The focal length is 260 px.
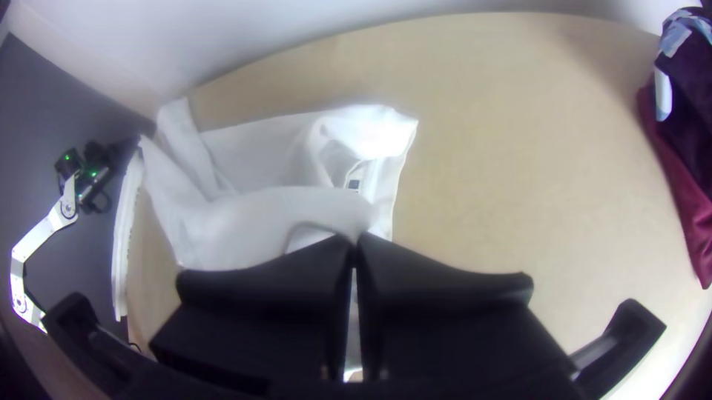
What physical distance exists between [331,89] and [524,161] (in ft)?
0.68

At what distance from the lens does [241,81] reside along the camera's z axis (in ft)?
1.26

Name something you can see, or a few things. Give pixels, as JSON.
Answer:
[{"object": "red cloth", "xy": [686, 201]}]

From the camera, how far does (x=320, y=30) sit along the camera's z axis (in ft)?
1.42

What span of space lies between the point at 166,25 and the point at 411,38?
558 mm

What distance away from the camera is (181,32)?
0.43m

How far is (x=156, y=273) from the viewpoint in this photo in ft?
1.16

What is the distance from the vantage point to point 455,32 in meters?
0.23

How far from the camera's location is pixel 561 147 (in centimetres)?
15.1

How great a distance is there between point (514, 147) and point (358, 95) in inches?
6.21

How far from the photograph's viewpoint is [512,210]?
0.16 m

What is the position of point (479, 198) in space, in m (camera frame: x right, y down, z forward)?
(0.090, 0.021, 0.172)

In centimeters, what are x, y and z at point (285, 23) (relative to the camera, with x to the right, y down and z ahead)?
(-13.6, -28.1, 41.7)

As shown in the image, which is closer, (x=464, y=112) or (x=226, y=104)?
(x=464, y=112)

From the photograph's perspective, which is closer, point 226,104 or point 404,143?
point 404,143

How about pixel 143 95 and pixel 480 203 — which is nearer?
pixel 480 203

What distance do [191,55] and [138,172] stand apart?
364mm

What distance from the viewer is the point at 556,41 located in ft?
0.56
